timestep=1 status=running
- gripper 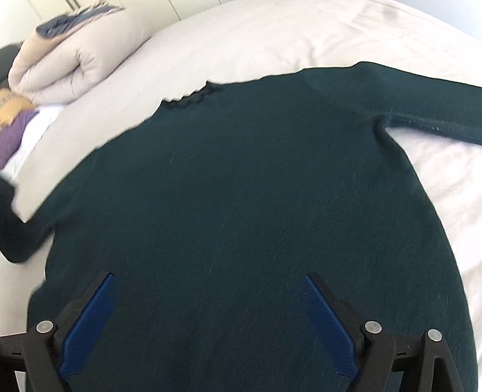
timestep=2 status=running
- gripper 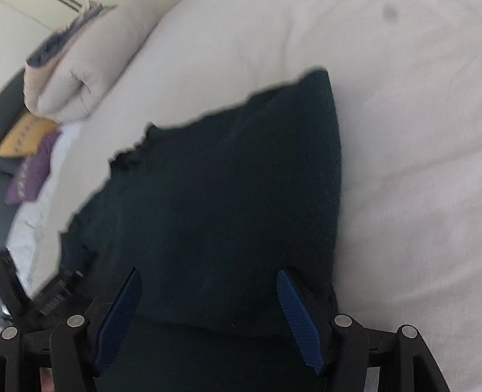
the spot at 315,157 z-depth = 134 millimetres.
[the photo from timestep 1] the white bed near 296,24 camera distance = 496 millimetres.
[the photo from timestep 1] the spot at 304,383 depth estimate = 130 millimetres.
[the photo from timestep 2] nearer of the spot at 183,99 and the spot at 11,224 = The spot at 183,99.
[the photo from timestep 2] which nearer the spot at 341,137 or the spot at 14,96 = The spot at 341,137.
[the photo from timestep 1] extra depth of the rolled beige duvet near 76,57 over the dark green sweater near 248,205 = 561 millimetres.
